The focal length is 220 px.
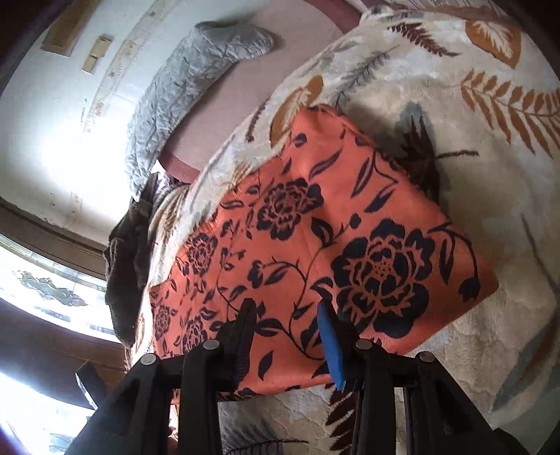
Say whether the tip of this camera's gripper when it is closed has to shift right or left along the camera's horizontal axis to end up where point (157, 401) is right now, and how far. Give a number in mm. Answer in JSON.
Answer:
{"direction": "left", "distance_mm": 44}

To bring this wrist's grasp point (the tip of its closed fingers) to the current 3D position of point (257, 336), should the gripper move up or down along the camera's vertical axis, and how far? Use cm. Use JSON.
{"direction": "down", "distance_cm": 3.8}

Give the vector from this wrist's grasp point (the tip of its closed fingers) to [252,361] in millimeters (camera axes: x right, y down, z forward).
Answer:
(-27, 57, 28)

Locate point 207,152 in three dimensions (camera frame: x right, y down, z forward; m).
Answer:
(-0.239, -0.293, 0.589)

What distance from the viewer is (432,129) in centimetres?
13.4

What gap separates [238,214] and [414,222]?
0.715 feet

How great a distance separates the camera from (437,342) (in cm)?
10.0

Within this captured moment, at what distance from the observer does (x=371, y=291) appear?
0.119 metres

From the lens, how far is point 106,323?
851 millimetres

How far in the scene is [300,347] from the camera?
0.137m

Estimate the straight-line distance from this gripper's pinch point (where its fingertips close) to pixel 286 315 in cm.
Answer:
3.3

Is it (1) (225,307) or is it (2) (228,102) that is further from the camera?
(2) (228,102)

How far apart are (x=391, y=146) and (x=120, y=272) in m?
0.820

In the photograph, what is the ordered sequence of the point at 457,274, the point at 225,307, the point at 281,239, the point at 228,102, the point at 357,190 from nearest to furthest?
1. the point at 457,274
2. the point at 357,190
3. the point at 281,239
4. the point at 225,307
5. the point at 228,102

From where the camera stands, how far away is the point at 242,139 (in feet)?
1.412

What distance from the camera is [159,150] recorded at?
517mm

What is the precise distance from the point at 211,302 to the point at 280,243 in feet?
0.395

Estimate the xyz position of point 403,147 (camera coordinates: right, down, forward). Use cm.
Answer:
(10.8, -9.1, 15.9)

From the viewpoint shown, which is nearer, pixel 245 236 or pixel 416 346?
pixel 416 346

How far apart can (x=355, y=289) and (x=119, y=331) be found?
31.05 inches

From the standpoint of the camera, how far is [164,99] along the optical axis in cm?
39.9

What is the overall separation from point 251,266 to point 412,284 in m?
0.150

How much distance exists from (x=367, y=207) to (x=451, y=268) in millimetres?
70

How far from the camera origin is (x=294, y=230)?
0.185 meters

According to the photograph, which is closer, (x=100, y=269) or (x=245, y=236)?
(x=245, y=236)

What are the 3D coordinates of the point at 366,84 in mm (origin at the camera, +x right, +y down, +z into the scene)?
(112, -223, 216)

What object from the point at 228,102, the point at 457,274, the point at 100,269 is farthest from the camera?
the point at 100,269
